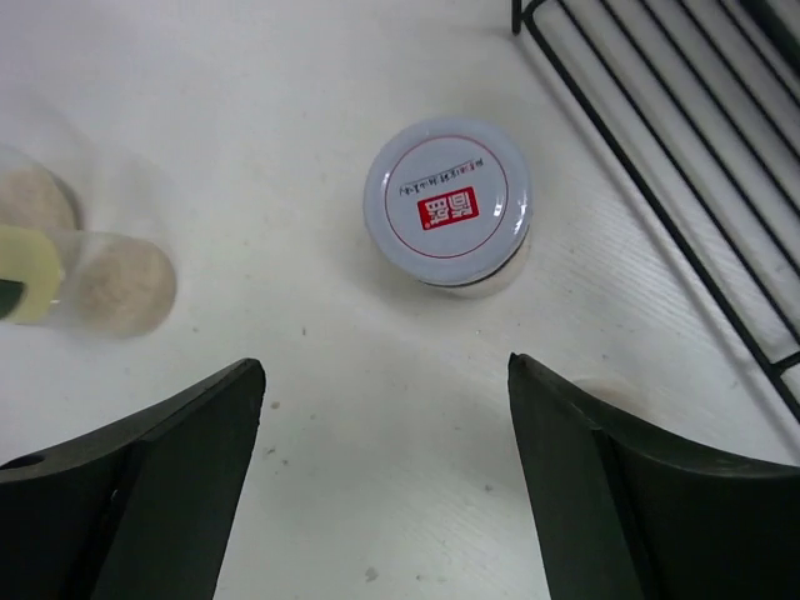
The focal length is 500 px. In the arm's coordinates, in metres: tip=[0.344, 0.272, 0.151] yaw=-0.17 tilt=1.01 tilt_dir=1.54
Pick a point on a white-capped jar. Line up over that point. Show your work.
White-capped jar: at (448, 184)
Where the gripper would land: (445, 365)
Error right in the image ≈ 0.016 m
Error up in the image ≈ 0.065 m
Image right, in the arm's axes = (cos(yaw), sin(yaw)) = (cos(-0.17), sin(-0.17)) = (0.986, -0.169)
Image up, in the arm's axes = (-sin(yaw), cos(yaw)) = (0.169, 0.986)
Move = error right · image right + error up · image up = 0.016 · (0.986, -0.169) + 0.065 · (0.169, 0.986) = (0.027, 0.061) m
Goal = tip + move = (0.344, 0.272) + (0.027, 0.061) = (0.371, 0.333) m
Length of the move = √(0.027² + 0.061²) = 0.067 m
Lined up already (within 0.02 m)? 0.067 ≥ 0.02, so no
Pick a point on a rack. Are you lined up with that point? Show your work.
Rack: at (684, 84)
Where the gripper would land: (445, 365)
Error right in the image ≈ 0.127 m
Error up in the image ≈ 0.140 m
Image right, in the arm's axes = (cos(yaw), sin(yaw)) = (cos(-0.17), sin(-0.17)) = (0.986, -0.169)
Image up, in the arm's axes = (-sin(yaw), cos(yaw)) = (0.169, 0.986)
Move = error right · image right + error up · image up = 0.127 · (0.986, -0.169) + 0.140 · (0.169, 0.986) = (0.149, 0.117) m
Goal = tip + move = (0.344, 0.272) + (0.149, 0.117) = (0.493, 0.389) m
Length of the move = √(0.149² + 0.117²) = 0.189 m
Lined up (within 0.02 m)? 0.189 ≥ 0.02, so no
